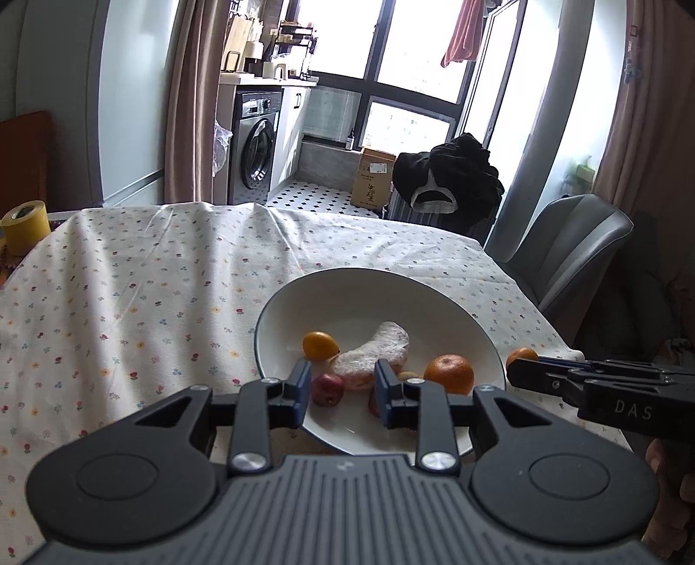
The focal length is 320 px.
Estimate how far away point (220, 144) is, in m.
1.300
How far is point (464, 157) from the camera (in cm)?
110.5
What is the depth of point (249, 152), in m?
1.616
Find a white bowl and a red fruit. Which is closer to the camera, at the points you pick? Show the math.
White bowl: pixel (343, 303), depth ≈ 30.8 cm
Red fruit: pixel (326, 387), depth ≈ 22.1 cm
Comparison: 22.1 < 30.8
Answer: red fruit
